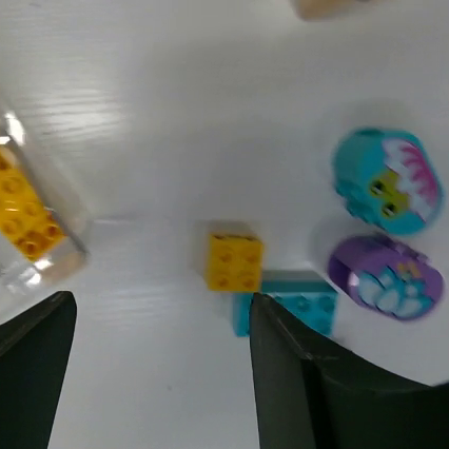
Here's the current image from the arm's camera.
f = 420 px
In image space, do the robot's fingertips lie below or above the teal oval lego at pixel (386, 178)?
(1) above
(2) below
2
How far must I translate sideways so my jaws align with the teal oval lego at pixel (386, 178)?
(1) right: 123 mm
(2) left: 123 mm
1
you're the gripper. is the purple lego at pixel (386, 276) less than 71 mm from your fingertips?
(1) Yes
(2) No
2
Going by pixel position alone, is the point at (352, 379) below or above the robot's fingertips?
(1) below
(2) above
1
